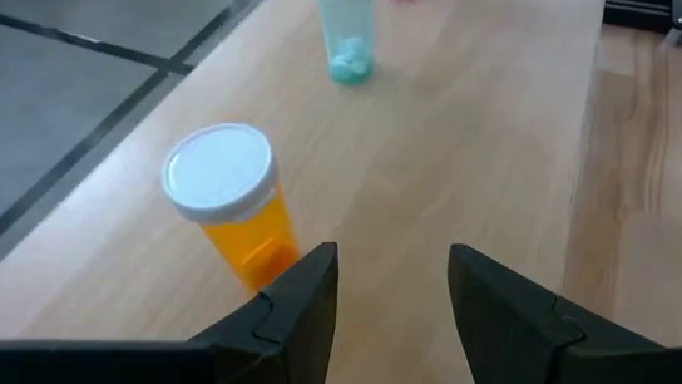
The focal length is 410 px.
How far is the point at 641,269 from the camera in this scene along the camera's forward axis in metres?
0.28

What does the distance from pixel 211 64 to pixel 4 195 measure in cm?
176.3

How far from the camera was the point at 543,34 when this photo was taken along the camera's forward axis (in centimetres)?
21.3

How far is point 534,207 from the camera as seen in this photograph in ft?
0.50

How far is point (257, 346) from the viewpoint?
2.24 inches

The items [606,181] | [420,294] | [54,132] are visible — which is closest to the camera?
[420,294]

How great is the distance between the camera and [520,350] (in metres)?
0.07

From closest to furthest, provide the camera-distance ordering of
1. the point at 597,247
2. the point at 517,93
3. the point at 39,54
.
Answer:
the point at 517,93
the point at 597,247
the point at 39,54

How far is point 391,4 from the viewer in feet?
0.80

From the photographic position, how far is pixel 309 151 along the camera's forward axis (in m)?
0.18

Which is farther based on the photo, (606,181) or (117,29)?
(117,29)

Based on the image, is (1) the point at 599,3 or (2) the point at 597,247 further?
(2) the point at 597,247

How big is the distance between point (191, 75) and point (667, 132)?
0.40 m

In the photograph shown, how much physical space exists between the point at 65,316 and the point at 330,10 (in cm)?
15.7

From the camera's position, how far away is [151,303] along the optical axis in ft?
0.49

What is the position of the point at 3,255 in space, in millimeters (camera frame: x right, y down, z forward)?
(-1114, 210, 1394)

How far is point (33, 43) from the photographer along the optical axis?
211.3 cm

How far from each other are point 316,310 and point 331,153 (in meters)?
0.11

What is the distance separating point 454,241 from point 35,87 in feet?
7.59

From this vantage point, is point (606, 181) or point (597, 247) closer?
point (597, 247)

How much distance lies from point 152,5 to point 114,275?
249.2 centimetres

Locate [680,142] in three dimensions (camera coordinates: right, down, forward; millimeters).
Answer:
(300, -44, 339)

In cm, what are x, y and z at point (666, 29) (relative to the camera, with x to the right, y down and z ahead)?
(35.5, -17.7, 41.9)
